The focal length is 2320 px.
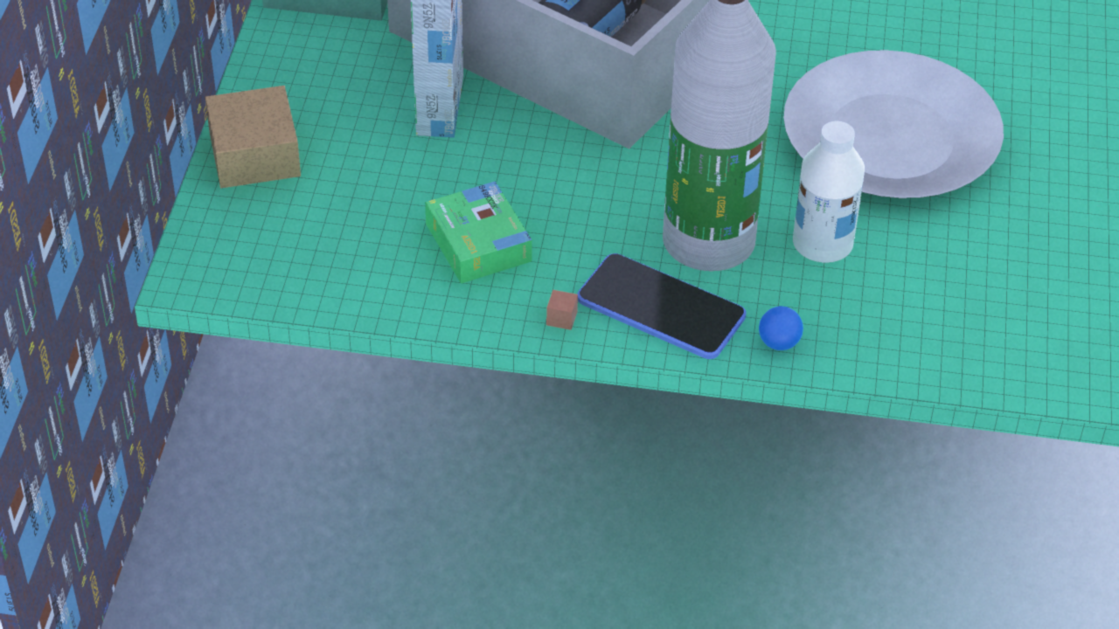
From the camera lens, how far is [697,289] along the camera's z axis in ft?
7.023

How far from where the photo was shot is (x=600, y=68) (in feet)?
7.330

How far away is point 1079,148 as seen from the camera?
2.291m

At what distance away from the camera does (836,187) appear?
2108mm

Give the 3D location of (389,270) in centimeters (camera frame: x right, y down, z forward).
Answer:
(-15.8, -4.1, 216.3)

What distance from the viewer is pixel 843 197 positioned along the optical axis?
2.119 m

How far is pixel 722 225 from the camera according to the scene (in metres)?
2.126

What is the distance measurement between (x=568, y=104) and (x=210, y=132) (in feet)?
1.155

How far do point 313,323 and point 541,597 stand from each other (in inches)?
34.49

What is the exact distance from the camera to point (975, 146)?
2273 mm

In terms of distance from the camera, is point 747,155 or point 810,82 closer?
point 747,155

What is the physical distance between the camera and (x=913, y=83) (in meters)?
2.339

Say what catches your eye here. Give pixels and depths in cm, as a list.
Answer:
- bottle (829,196): 211.6 cm
- block (561,309): 210.0 cm

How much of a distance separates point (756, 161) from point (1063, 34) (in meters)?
0.497

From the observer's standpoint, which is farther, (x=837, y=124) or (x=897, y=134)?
(x=897, y=134)

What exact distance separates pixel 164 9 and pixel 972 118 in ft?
3.392

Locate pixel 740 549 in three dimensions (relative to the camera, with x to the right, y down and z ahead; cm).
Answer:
(23.0, 29.8, 295.1)

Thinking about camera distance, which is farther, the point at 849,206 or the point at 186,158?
the point at 186,158
